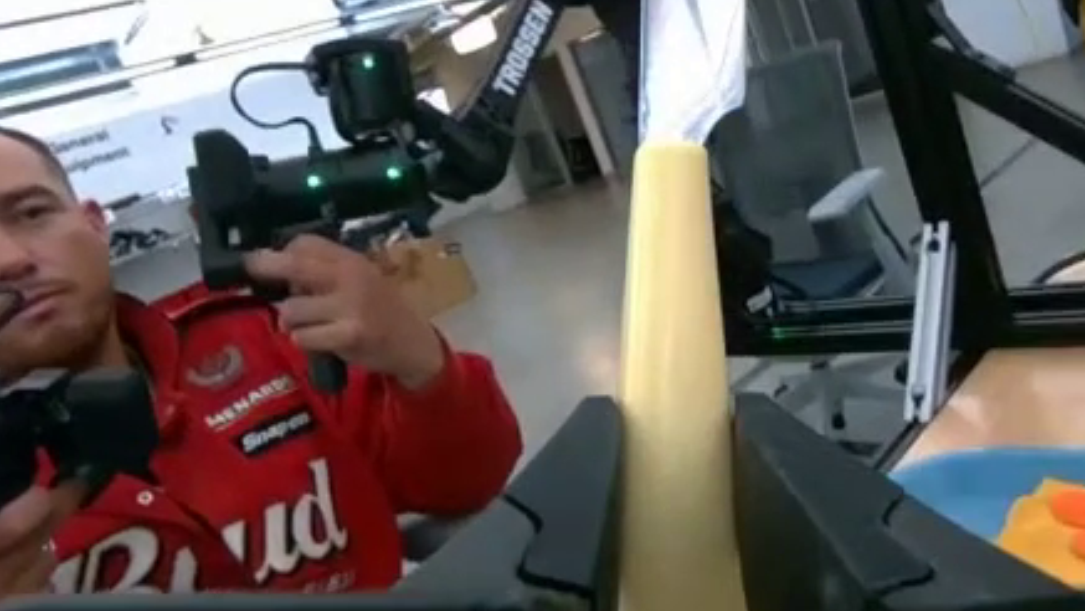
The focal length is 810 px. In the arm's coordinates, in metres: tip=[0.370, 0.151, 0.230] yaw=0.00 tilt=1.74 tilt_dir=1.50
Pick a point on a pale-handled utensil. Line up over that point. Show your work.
Pale-handled utensil: pixel (676, 411)
Going straight down, the gripper lands at: (666, 428)
Offset right in the image: about 0.002 m
Offset up in the image: about -0.009 m, ignoring height (the point only appears above the landing spot because of the viewpoint)
Image right, in the arm's axes = (cos(yaw), sin(yaw)) = (cos(0.00), sin(0.00)) = (1.000, 0.000)
Image up, in the arm's axes = (-sin(yaw), cos(yaw)) = (0.000, 1.000)
Move = offset right * image right + offset up * image up = 0.002 * (1.000, 0.000) + (-0.009) * (0.000, 1.000) = (0.002, -0.009) m
Goal = tip + move = (0.370, 0.151) + (0.002, -0.009) = (0.372, 0.142) m
Length of the move = sqrt(0.002^2 + (-0.009)^2) = 0.009 m
Lined up before moving (within 0.02 m)? 0.009 < 0.02, so yes
